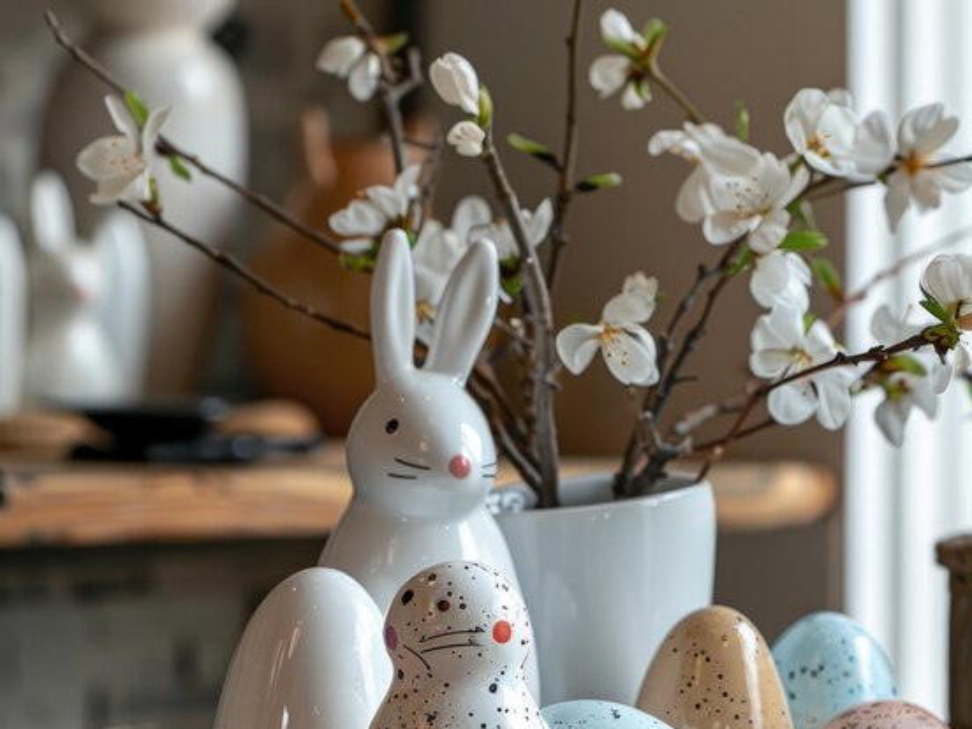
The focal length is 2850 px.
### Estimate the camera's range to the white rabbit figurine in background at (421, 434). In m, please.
1.014 m

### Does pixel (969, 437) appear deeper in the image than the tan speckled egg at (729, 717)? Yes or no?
Yes

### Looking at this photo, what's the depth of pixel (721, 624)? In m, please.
1.051 m

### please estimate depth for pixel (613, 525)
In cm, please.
108.5 cm

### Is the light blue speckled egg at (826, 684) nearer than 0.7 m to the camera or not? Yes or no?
No

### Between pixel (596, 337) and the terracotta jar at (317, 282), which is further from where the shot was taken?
The terracotta jar at (317, 282)

